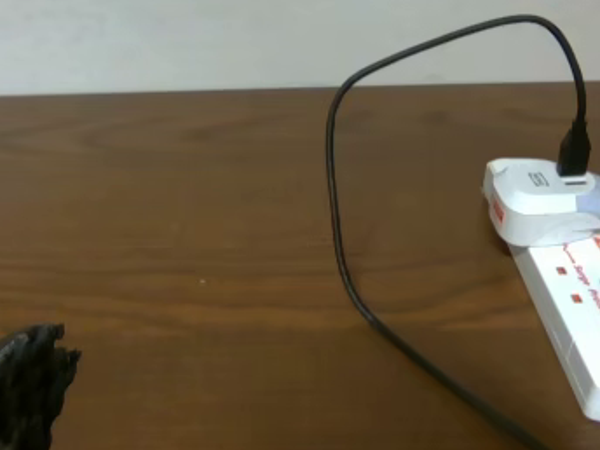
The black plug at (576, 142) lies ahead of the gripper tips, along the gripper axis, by 24.7 centimetres.
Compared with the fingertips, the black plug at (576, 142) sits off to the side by 14.8 centimetres to the right.
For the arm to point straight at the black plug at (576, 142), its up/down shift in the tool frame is 5.6 centimetres down.
